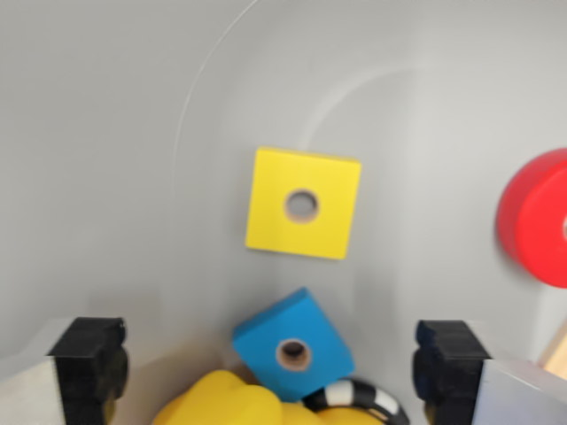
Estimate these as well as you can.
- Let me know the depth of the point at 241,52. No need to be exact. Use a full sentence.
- The z-distance from the camera to the point at 241,52 is 6 inches.
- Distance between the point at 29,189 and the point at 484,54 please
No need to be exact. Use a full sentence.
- The distance separating the point at 29,189 and the point at 484,54 is roughly 6 inches.
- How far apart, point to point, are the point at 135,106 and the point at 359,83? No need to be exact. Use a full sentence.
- The real-world distance between the point at 135,106 and the point at 359,83 is approximately 3 inches.
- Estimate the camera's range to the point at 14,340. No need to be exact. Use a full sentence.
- The estimated depth of the point at 14,340 from the camera is 6 inches.
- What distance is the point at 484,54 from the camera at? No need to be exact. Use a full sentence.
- The point at 484,54 lies at roughly 6 inches from the camera.
